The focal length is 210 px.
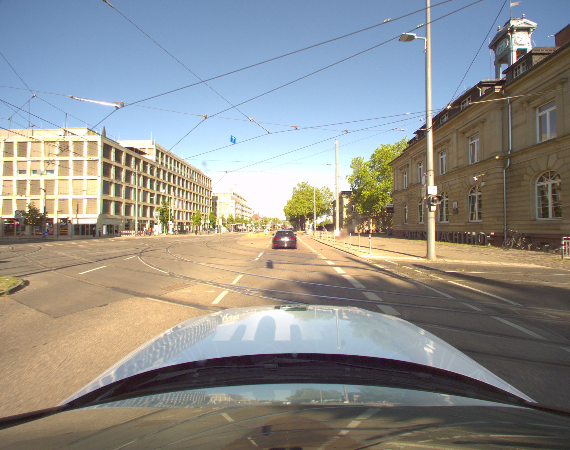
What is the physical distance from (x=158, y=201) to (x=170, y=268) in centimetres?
6175

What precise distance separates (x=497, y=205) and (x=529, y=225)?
205 cm

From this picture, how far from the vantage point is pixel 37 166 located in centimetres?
4198

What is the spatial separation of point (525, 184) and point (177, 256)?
819 inches

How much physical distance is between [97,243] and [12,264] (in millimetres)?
16443

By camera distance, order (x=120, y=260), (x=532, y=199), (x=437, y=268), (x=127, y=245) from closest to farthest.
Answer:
(x=437, y=268)
(x=120, y=260)
(x=532, y=199)
(x=127, y=245)

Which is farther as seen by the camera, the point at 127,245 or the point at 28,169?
the point at 28,169

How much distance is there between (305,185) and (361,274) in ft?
239

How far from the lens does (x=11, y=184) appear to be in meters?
41.9

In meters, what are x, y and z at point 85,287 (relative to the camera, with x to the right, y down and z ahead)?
(-5.19, 1.62, 5.46)

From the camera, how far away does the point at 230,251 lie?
44.8 feet

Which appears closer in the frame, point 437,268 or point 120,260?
point 437,268

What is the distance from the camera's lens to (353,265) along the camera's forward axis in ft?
27.6

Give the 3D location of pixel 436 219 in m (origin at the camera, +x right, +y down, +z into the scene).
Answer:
(13.95, -0.43, 20.18)

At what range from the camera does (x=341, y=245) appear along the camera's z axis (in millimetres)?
17796

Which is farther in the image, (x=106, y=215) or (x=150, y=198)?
(x=150, y=198)

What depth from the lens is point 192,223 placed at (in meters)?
69.2

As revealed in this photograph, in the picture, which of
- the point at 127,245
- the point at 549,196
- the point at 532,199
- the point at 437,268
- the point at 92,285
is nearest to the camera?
the point at 92,285

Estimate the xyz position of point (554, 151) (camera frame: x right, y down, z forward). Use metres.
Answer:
(14.23, -3.80, 11.42)

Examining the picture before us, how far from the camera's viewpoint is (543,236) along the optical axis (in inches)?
467

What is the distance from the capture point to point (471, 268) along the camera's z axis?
7.65m

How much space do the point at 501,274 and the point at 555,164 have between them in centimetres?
1024

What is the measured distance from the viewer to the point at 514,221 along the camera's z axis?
13569 mm
